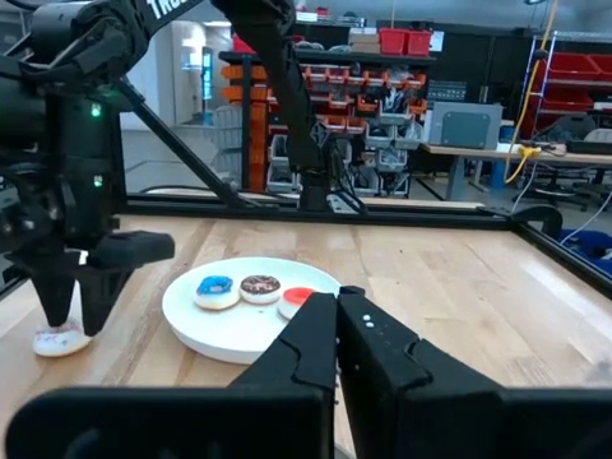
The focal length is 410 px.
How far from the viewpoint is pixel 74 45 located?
0.300 metres

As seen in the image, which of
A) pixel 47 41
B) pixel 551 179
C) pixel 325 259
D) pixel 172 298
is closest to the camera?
pixel 47 41

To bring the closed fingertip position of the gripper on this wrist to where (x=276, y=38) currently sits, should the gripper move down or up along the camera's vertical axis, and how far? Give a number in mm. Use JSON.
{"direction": "up", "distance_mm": 264}

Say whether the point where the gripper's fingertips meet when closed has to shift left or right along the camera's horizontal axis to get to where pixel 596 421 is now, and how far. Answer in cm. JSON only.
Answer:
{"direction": "right", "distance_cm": 1.8}

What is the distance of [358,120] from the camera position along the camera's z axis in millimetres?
2097

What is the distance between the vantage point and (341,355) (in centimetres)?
9.0

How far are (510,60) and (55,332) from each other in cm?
397.8

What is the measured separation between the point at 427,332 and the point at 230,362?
0.204 m

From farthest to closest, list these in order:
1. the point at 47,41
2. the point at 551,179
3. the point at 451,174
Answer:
1. the point at 551,179
2. the point at 451,174
3. the point at 47,41

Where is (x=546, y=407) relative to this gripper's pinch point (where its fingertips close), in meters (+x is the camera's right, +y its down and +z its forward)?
(0.013, -0.004, -0.074)

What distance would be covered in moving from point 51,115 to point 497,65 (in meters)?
3.878

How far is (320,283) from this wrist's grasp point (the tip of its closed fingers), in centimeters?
38.1

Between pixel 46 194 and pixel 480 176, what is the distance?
12.160 feet

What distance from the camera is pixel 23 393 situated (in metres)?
0.310

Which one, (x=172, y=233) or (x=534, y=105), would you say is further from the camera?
(x=534, y=105)

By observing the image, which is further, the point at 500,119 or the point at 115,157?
the point at 500,119

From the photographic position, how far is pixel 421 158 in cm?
237.9

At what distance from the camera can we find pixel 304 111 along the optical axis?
2.064 feet

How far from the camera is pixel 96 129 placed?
32.7 centimetres

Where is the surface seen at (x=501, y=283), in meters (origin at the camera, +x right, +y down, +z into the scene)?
(0.256, 0.071, 0.547)

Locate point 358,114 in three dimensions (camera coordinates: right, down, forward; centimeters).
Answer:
(26.5, -58.1, 209.2)

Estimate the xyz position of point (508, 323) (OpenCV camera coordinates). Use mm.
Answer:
(220, 102, 455)

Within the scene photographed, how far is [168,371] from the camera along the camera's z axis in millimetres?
346

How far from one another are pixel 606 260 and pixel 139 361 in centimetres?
243.8

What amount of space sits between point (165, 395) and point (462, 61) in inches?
155.49

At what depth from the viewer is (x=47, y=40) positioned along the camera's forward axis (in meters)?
0.305

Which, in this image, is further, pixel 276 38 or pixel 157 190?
pixel 157 190
